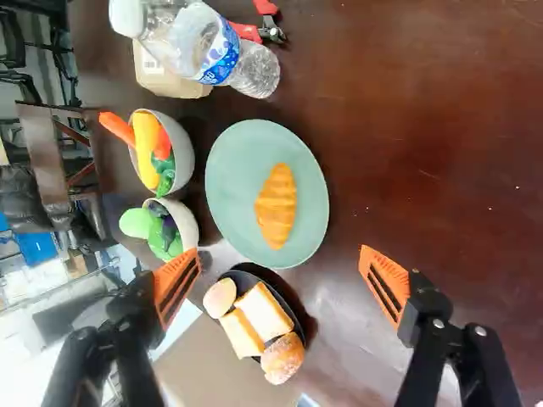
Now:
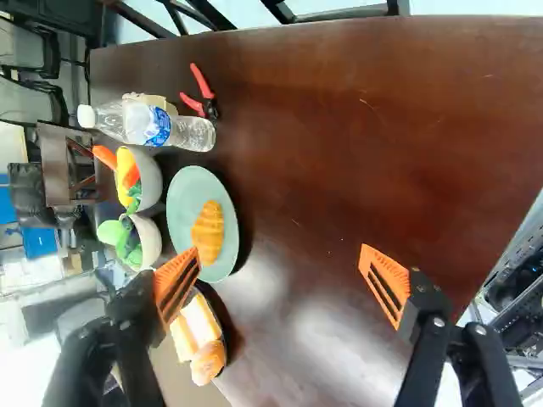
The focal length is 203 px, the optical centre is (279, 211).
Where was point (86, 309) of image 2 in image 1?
[100, 309]
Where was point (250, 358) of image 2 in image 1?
[337, 348]
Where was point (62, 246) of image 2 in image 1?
[62, 248]
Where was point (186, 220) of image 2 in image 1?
[233, 198]
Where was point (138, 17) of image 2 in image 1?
out of view
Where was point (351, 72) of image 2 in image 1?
out of view
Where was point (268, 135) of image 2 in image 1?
[380, 51]
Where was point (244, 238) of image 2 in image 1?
[331, 208]
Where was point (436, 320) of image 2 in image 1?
on the gripper
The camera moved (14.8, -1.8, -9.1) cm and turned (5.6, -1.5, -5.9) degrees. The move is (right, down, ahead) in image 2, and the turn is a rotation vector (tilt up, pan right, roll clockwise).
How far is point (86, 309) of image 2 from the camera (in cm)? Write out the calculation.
Match in image 1: (100, 309)
Lens distortion: too large to triangulate
Depth by eye ≈ 209.6 cm
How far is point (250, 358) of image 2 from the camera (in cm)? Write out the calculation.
Match in image 1: (337, 348)
Lens distortion: small
Corrected for the turn = (337, 348) rotated by (-5.6, 1.5, 5.9) degrees = (331, 386)
Parallax in x = 331 − 250 = 81 px
Pixels from centre = 331 − 279 = 52 px
Depth = (focal length × move right − pixels from centre × move ahead) ÷ parallax = (203 × 14.8 − 52 × (-9.1)) ÷ 81 = (3004.4 − (-473.2)) ÷ 81 = 3477.6 ÷ 81 = 42.9 cm
